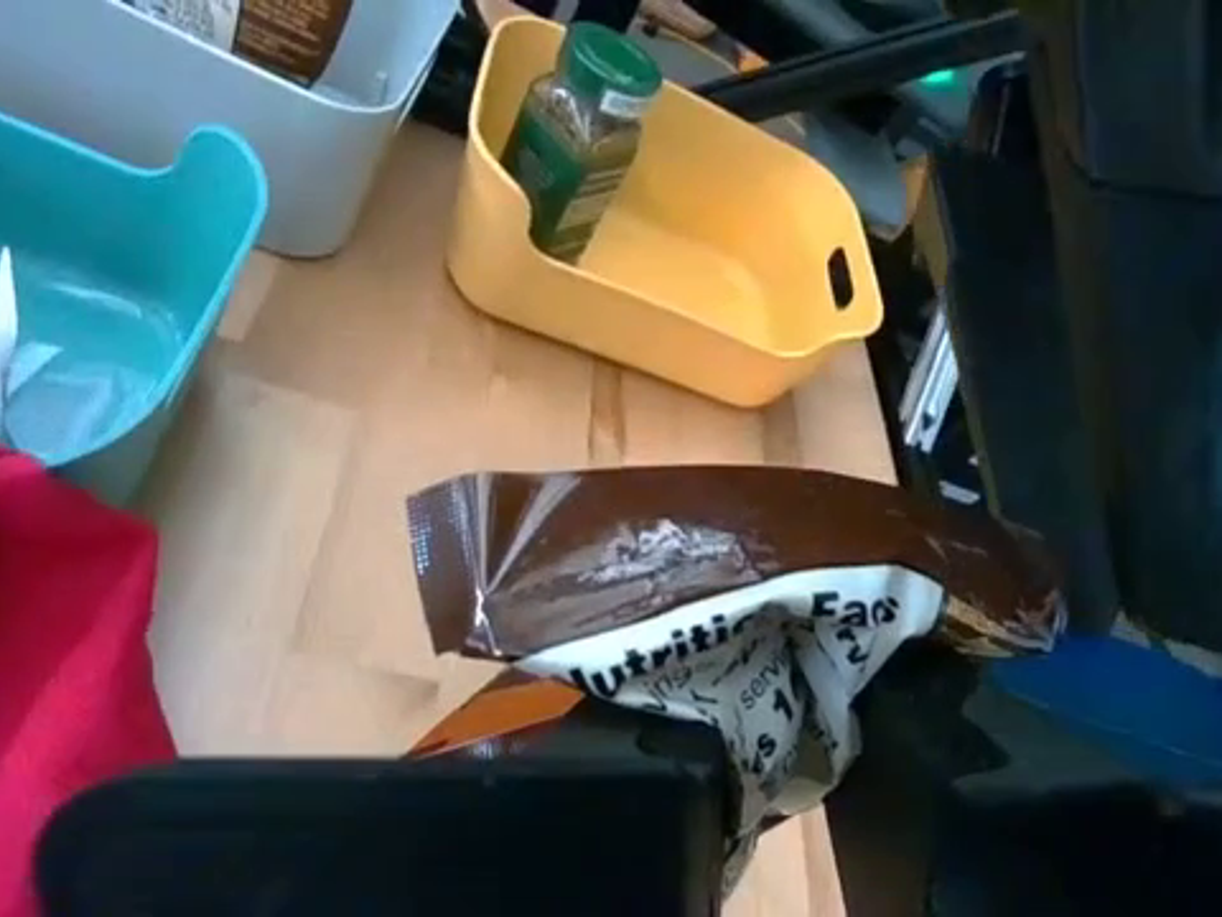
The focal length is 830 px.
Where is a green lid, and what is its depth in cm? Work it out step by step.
Location: (607, 64)
Endpoints: (561, 50), (660, 83)
Size in the image = sqrt((660 - 561)**2 + (83 - 50)**2) = 104 px
Physical size ~ 4.2 cm
Depth = focal length * physical size / size in the image = 830 * 4.2 / 104 = 33.5 cm
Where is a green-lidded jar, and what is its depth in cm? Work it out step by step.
Location: (574, 138)
Endpoints: (522, 111), (628, 167)
Size in the image = sqrt((628 - 522)**2 + (167 - 111)**2) = 120 px
Physical size ~ 5.1 cm
Depth = focal length * physical size / size in the image = 830 * 5.1 / 120 = 35.3 cm
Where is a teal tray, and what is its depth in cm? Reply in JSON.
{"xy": [128, 238], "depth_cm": 27.8}
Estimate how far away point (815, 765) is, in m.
0.08
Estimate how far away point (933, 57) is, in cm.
41.8
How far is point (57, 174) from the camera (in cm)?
26.3
